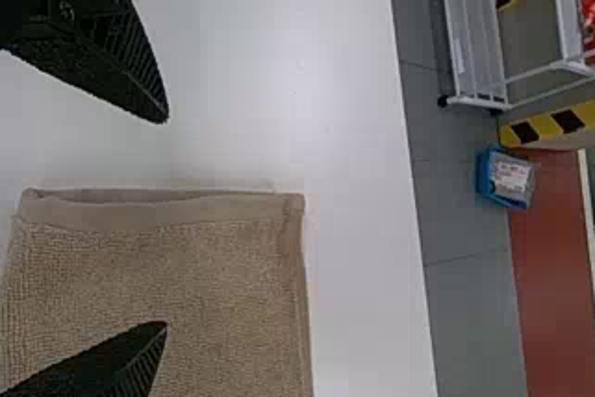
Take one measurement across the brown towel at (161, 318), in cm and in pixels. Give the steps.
Physical size ~ 16.9 cm
Edge pixels: (0, 318), (306, 318)
Size in pixels = 306 - 0 = 306 px
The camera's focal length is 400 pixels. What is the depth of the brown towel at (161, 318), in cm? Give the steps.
Distance from the camera = focal length * physical size / size in pixels = 400 * 16.9 / 306 = 22.1 cm
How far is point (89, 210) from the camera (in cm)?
19.8
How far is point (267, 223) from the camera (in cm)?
26.9
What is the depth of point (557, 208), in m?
2.20
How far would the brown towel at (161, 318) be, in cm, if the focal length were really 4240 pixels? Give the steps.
Distance from the camera = focal length * physical size / size in pixels = 4240 * 16.9 / 306 = 234.2 cm
